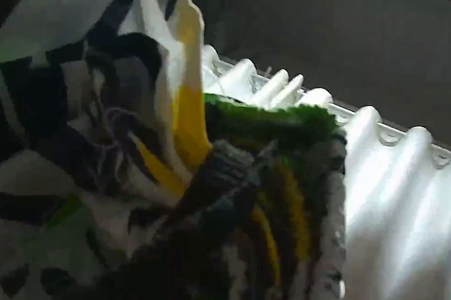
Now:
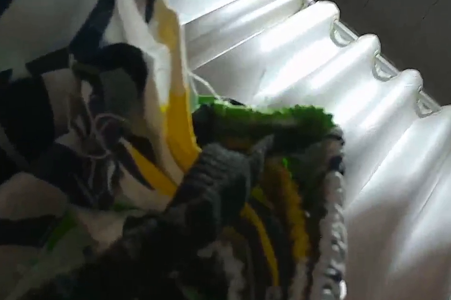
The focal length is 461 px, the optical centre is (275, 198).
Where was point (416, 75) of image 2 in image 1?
[422, 130]
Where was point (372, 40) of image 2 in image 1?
[370, 111]
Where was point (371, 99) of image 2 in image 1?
[386, 166]
